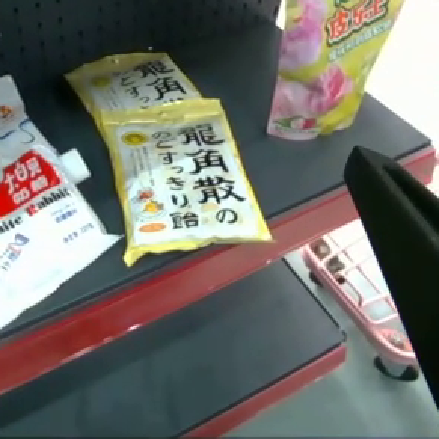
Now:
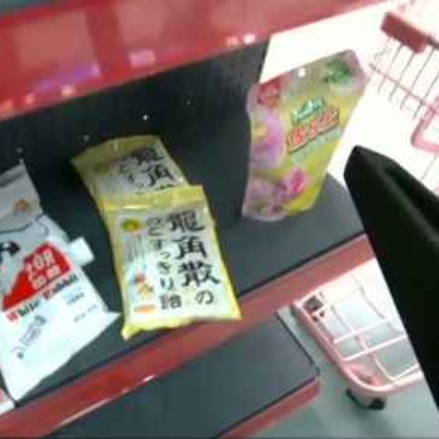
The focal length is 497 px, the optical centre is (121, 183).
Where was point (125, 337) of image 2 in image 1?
[128, 263]
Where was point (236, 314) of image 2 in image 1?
[266, 236]
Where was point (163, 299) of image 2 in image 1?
[176, 217]
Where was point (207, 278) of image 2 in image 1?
[229, 195]
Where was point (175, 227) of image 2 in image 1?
[189, 140]
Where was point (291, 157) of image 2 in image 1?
[331, 52]
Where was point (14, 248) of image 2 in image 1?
out of view
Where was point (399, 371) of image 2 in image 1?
hidden
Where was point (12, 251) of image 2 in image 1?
out of view
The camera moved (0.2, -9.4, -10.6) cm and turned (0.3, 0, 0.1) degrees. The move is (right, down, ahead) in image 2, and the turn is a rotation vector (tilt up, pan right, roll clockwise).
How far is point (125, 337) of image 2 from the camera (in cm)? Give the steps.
In image 1: (128, 263)
Lens distortion: small
With the camera's turn undone = (128, 263) rotated by (-0.3, 0, -0.1) degrees = (128, 266)
Disparity in y = 266 - 337 = -71 px
Pixels from centre = 266 - 183 = 83 px
Depth = (focal length × move down - pixels from centre × move ahead) / disparity = (497 × (-9.4) - 83 × (-10.6)) / (-71) = (-4671.8 - (-879.8)) / (-71) = -3792 / (-71) = 53.4 cm
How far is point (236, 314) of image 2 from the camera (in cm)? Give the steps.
In image 1: (266, 236)
Lens distortion: small
With the camera's turn undone = (266, 236) rotated by (-0.3, 0, -0.1) degrees = (266, 238)
Disparity in y = 238 - 314 = -76 px
Pixels from centre = 238 - 183 = 55 px
Depth = (focal length × move down - pixels from centre × move ahead) / disparity = (497 × (-9.4) - 55 × (-10.6)) / (-76) = (-4671.8 - (-583)) / (-76) = -4088.8 / (-76) = 53.8 cm
